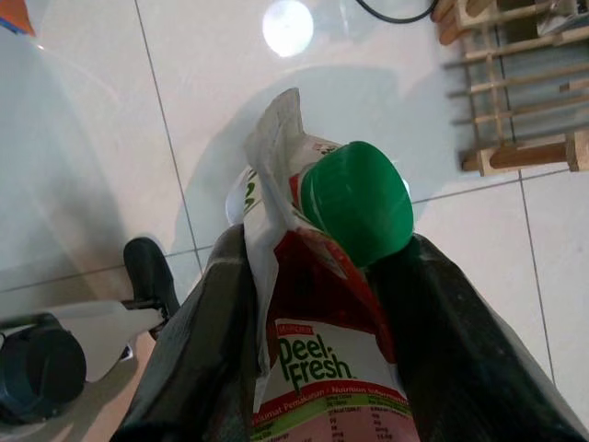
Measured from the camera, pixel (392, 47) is 61.5 cm away.
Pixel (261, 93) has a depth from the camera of 62.3 cm.
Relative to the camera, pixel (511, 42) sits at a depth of 59.3 cm.
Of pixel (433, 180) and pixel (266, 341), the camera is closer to pixel (266, 341).
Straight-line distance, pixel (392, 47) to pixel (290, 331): 63.5 cm.
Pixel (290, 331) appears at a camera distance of 8.8 cm.
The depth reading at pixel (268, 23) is 61.4 cm.
